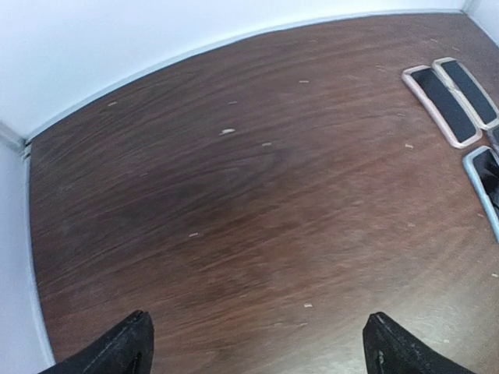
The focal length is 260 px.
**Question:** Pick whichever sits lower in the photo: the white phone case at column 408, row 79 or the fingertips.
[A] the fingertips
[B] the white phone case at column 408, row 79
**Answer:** [A]

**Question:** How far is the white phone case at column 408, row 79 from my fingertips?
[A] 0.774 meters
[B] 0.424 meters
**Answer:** [B]

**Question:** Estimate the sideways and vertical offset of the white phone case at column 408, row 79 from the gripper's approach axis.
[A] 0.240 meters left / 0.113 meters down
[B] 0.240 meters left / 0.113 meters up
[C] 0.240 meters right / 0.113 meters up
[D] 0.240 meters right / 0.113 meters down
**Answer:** [C]

